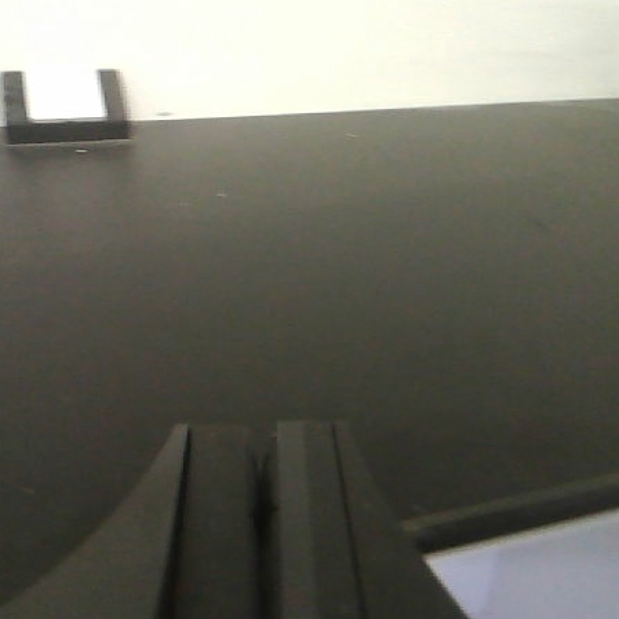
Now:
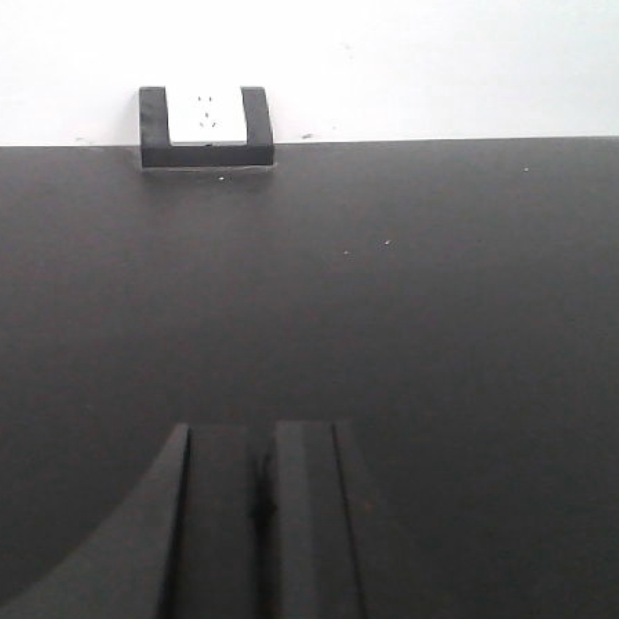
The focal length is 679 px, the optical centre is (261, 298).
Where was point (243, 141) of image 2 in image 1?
[101, 117]
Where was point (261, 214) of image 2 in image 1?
[114, 178]
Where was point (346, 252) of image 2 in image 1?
[186, 204]
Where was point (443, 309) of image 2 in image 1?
[259, 240]
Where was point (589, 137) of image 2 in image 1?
[413, 107]
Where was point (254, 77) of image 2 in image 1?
[109, 62]
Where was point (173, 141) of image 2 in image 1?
[34, 119]
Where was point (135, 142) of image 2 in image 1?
[0, 123]
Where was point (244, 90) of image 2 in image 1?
[101, 72]
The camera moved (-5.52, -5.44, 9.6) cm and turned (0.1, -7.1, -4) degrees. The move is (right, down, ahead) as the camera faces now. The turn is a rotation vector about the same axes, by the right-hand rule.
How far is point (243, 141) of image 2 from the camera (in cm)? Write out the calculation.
In image 1: (101, 117)
Lens distortion: small
With the camera's turn undone = (101, 117) rotated by (-0.1, 7.1, 4) degrees = (200, 114)
Disparity in x = 200 - 243 = -43 px
Pixels from centre = 200 - 261 = -61 px
Depth = (focal length * move right - pixels from centre * move ahead) / disparity = (679 * (-5.52) - (-61) * 9.6) / (-43) = (-3748.08 - (-585.6)) / (-43) = -3162.48 / (-43) = 73.5 cm
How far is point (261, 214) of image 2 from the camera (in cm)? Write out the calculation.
In image 1: (114, 178)
Lens distortion: small
With the camera's turn undone = (114, 178) rotated by (-0.1, 7.1, 4) degrees = (209, 174)
Disparity in x = 209 - 261 = -52 px
Pixels from centre = 209 - 261 = -52 px
Depth = (focal length * move right - pixels from centre * move ahead) / disparity = (679 * (-5.52) - (-52) * 9.6) / (-52) = (-3748.08 - (-499.2)) / (-52) = -3248.88 / (-52) = 62.5 cm
